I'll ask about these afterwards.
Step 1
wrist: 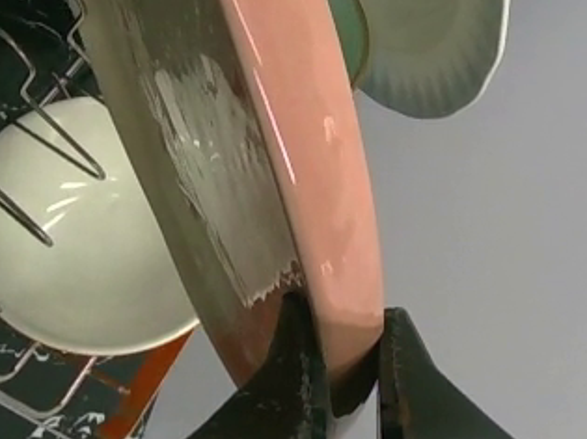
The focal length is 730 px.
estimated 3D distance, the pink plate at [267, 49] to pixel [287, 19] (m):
0.005
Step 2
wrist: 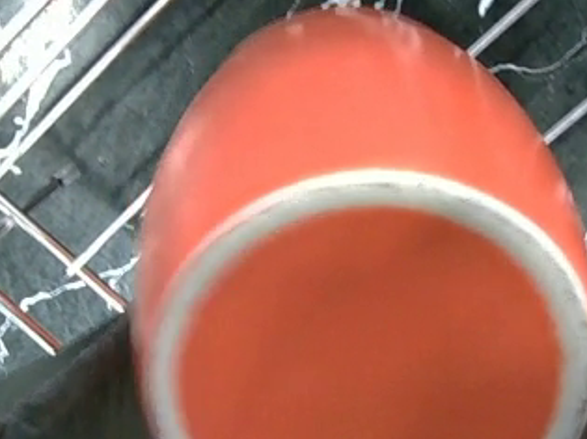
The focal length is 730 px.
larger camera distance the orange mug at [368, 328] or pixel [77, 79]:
pixel [77, 79]
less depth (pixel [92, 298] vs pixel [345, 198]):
pixel [345, 198]
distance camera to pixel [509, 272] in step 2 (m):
0.090
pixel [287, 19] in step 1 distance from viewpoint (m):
0.090
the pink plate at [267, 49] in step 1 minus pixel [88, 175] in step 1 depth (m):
-0.260
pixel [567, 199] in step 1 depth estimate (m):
0.513
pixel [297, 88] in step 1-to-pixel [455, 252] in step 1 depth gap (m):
0.448
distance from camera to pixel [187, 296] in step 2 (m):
0.093
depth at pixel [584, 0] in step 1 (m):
0.523
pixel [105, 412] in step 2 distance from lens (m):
0.116
